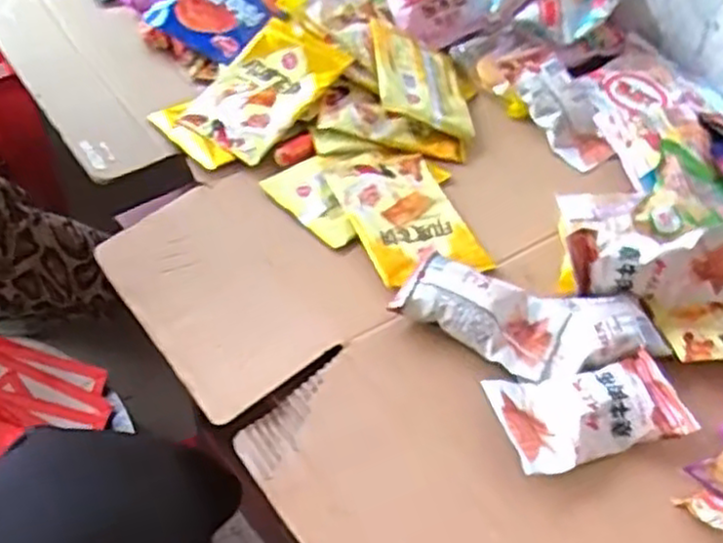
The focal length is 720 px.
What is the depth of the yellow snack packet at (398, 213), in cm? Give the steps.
Edges: (324, 171), (494, 267)
Actual span ≈ 17.5 cm
Apparent span = √((494 - 324)² + (267 - 171)²) = 195 px
Depth = focal length × actual span / apparent span = 720 × 17.5 / 195 = 64.6 cm
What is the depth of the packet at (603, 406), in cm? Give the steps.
Edges: (505, 433), (681, 400)
Actual span ≈ 13.2 cm
Apparent span = √((681 - 505)² + (433 - 400)²) = 179 px
Depth = focal length × actual span / apparent span = 720 × 13.2 / 179 = 53.1 cm
